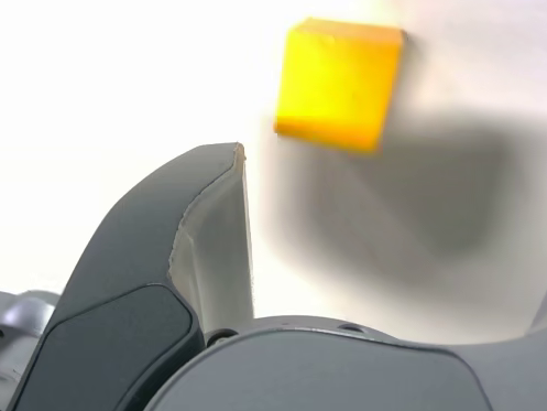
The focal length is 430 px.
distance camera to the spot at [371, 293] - 24.8cm
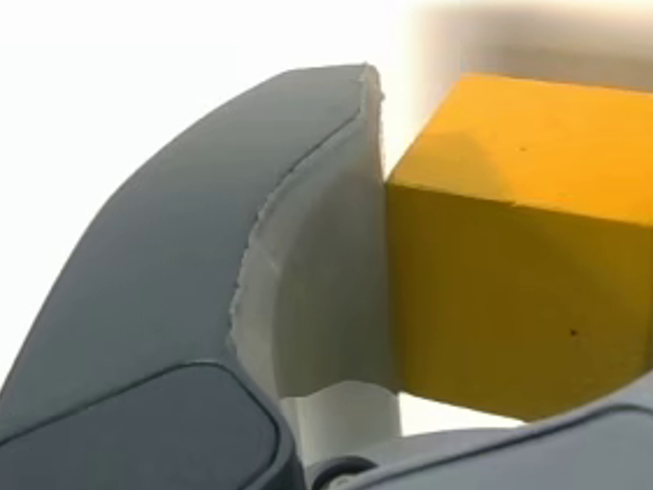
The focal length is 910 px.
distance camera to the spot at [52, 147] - 24.6cm
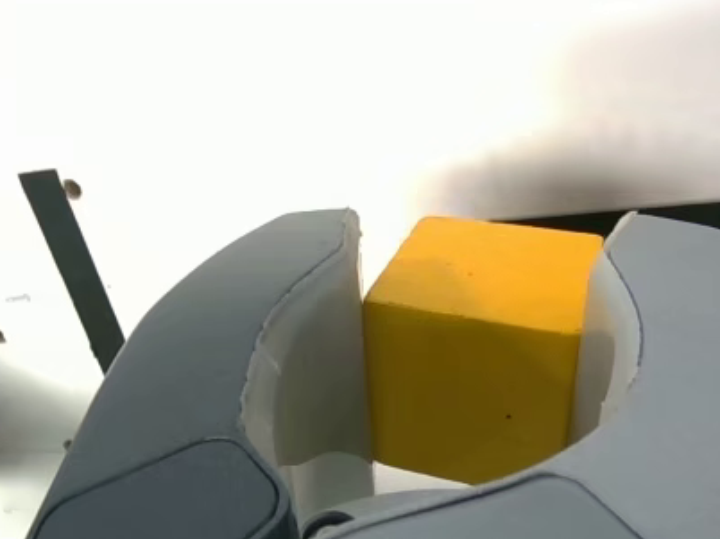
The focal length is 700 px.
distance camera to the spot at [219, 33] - 24.3cm
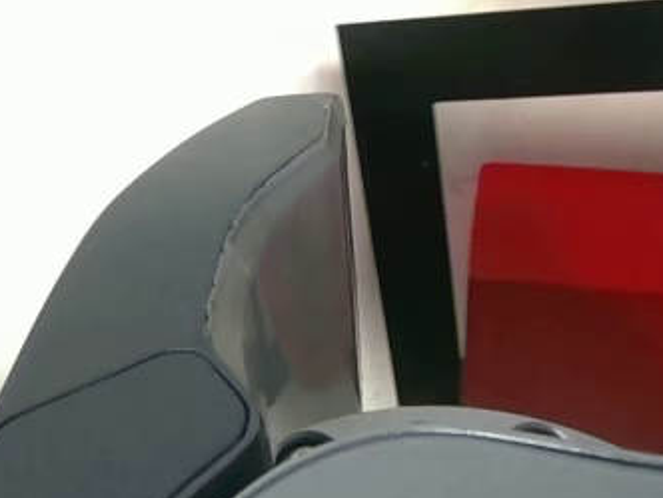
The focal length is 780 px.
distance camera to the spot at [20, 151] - 19.1cm
